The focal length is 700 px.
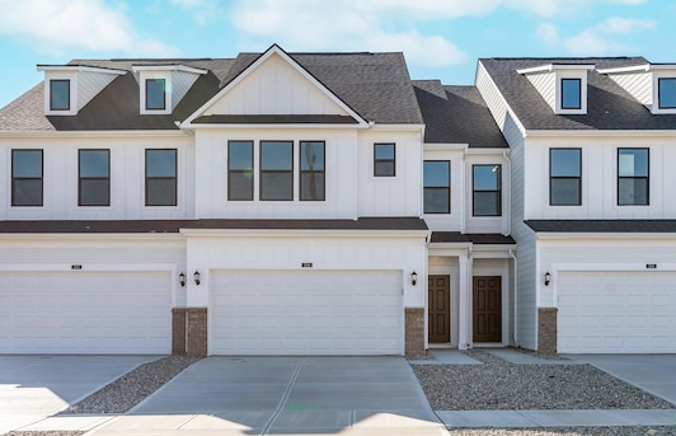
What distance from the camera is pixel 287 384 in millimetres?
14283

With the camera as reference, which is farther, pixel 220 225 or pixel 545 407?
pixel 220 225

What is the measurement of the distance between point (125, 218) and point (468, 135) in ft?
34.6

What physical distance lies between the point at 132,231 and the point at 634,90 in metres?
15.4

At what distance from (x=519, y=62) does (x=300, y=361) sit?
13389mm

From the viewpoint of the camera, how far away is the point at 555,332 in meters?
19.0

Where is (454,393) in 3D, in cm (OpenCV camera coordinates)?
(218, 329, 1318)

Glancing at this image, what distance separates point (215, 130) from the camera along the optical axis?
18803 millimetres

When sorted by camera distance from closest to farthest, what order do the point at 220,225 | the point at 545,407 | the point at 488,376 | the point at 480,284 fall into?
the point at 545,407 → the point at 488,376 → the point at 220,225 → the point at 480,284

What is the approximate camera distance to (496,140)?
21803mm

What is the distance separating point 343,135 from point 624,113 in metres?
8.44

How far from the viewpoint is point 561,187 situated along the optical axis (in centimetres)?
2005

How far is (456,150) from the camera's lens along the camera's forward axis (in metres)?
21.1

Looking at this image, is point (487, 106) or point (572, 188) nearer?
point (572, 188)

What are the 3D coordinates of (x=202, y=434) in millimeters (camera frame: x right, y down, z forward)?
(-1962, 3132, 10199)

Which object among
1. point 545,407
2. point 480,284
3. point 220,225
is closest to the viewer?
point 545,407

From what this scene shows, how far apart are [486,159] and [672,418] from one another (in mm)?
11751

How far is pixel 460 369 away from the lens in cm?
1591

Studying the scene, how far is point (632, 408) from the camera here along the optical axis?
1199cm

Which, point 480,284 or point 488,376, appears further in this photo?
point 480,284

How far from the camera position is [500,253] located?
69.0ft

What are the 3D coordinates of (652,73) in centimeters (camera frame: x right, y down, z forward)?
(926, -427, 2069)

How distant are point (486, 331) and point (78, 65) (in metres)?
15.1
